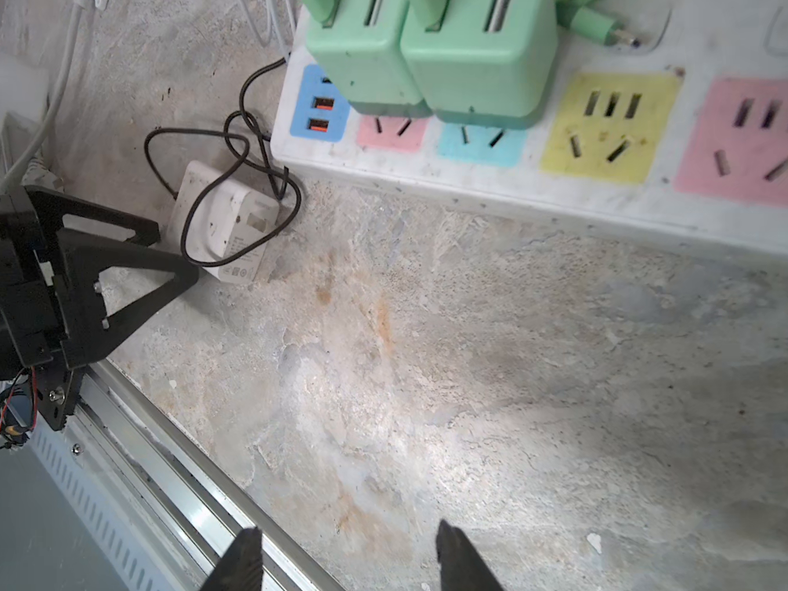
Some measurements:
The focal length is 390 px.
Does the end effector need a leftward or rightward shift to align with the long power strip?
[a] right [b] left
a
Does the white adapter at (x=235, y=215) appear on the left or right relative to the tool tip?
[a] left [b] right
a
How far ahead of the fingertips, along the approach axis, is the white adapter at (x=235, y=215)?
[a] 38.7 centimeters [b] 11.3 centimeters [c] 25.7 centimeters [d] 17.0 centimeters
d
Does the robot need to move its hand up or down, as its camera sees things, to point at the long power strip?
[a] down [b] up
b
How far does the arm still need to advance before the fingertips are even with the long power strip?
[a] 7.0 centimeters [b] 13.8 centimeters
a
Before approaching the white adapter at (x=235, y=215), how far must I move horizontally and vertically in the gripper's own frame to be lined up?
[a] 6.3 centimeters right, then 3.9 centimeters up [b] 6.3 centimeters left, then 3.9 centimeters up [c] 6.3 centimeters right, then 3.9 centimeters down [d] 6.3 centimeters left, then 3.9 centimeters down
b
